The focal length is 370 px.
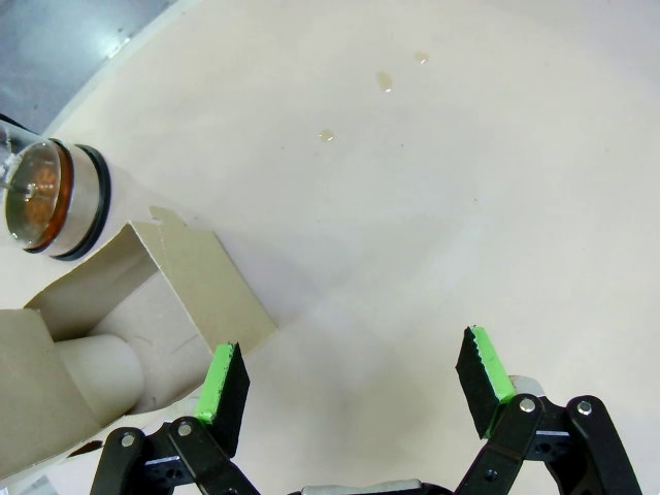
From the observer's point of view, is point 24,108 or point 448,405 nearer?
point 448,405

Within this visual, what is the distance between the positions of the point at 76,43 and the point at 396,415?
6.786 feet

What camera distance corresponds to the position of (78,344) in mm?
205

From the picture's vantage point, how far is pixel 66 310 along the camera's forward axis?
20.2 cm

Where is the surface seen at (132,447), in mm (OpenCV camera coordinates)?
(-53, 52, 81)

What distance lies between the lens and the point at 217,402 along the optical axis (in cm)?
10.2

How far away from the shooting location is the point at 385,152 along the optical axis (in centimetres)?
23.9

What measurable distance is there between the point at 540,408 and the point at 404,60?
0.784 ft

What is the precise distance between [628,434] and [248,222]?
0.337 meters

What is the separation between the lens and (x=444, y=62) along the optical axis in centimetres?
23.6

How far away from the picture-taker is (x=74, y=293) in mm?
194

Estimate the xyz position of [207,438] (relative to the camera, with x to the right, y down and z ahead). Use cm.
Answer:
(-3.2, 4.8, 8.6)

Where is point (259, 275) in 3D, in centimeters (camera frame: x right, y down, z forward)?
(-4.7, 1.5, 24.6)

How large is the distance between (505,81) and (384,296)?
0.578 feet

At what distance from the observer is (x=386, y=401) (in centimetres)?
23.0

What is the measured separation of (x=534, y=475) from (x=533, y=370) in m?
0.086

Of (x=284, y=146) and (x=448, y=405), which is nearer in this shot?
(x=448, y=405)

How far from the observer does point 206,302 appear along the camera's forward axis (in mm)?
175

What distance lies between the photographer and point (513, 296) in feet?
0.729

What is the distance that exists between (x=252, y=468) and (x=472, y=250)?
21.9 centimetres

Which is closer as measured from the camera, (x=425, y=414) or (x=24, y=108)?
(x=425, y=414)
